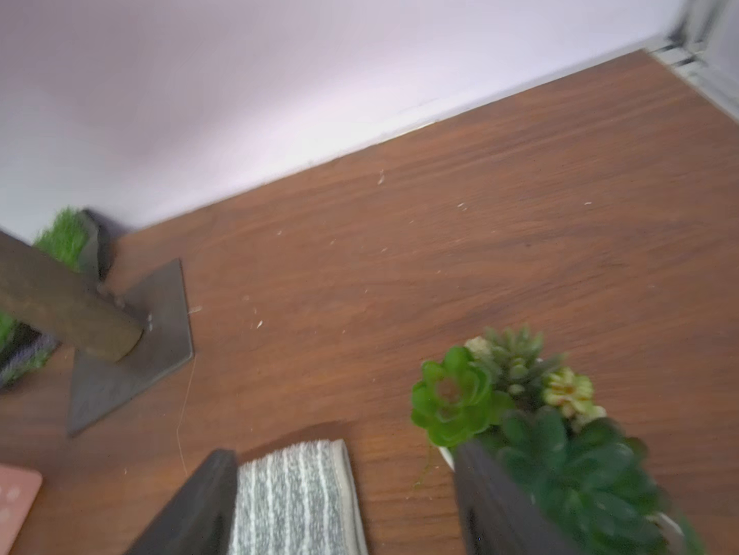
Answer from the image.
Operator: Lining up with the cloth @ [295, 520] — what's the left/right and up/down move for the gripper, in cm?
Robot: 2.4 to the left / 16.1 down
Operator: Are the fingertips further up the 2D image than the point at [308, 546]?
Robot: yes
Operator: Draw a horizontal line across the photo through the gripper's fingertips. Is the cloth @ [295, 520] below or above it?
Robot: below
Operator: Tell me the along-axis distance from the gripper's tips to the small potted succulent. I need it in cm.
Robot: 7.2
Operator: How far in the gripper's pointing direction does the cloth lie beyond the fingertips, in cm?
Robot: 7.5
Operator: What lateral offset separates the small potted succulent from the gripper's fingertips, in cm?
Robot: 8.7 to the right
